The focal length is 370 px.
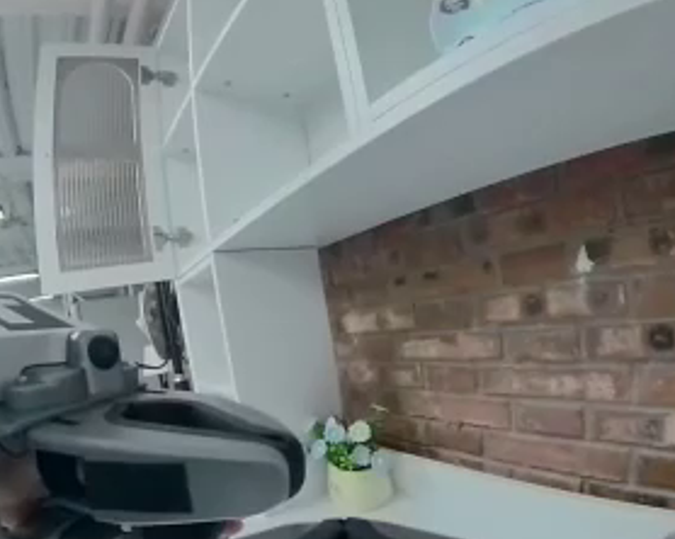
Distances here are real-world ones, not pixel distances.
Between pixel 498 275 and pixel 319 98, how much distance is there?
1.690 feet

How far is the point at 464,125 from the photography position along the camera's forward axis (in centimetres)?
30.2

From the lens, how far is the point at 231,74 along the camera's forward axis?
65.3 centimetres

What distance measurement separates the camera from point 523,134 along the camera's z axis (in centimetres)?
32.9

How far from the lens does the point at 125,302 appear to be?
2597mm

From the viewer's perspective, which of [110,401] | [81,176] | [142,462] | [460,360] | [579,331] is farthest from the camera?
[81,176]

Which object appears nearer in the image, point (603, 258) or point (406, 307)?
point (603, 258)

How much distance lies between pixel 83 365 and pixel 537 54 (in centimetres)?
30.9

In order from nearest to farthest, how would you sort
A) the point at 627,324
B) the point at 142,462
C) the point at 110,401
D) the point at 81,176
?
the point at 142,462 → the point at 110,401 → the point at 627,324 → the point at 81,176

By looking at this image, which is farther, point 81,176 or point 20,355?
point 81,176

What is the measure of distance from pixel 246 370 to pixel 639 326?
0.614 metres

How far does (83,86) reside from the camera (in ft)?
2.648

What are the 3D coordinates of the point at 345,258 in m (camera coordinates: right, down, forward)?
(0.019, -0.025, 0.826)

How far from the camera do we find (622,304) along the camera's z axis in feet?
1.301

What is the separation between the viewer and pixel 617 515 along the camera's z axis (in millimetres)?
323

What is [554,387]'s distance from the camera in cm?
46.6

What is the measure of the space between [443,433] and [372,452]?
6.08 inches

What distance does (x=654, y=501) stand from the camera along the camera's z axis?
0.335 metres

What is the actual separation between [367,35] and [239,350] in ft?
1.695

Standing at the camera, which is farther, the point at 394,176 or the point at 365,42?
the point at 394,176

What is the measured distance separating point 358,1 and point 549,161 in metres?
0.275

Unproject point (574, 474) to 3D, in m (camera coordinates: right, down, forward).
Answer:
(0.357, 0.292, 0.432)

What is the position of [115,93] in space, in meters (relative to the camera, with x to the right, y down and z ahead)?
(-0.562, -0.470, 0.851)
